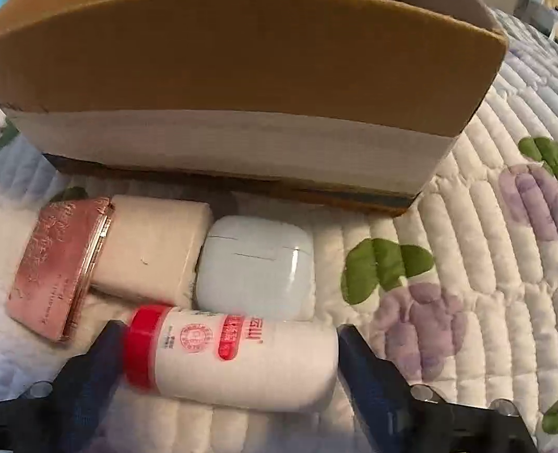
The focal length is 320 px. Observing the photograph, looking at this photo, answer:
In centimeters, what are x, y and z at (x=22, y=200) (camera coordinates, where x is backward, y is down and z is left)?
(-15.6, -1.8, 16.1)

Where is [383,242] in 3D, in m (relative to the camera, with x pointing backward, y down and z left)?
(-0.148, 0.007, -0.050)

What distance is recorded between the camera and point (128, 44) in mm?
79

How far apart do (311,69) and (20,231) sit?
18.1 centimetres

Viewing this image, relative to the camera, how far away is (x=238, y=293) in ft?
0.405

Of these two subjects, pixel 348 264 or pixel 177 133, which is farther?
pixel 348 264

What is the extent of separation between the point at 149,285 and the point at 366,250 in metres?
0.097

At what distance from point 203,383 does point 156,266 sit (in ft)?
0.174

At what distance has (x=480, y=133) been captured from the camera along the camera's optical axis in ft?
0.525

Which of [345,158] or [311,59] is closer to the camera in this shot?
[311,59]

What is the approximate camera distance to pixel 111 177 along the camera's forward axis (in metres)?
0.163

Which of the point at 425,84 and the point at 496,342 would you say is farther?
the point at 496,342

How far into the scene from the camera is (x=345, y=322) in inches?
5.10

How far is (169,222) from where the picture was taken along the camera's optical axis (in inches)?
5.24

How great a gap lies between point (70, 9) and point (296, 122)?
85 millimetres

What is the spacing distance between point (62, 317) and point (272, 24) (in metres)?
0.129

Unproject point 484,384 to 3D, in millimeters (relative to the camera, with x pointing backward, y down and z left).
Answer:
(-100, 62, -87)

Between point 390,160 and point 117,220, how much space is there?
119 millimetres

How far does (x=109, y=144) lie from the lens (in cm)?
12.6

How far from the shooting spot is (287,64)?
8.4cm

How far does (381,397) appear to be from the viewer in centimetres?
7.3
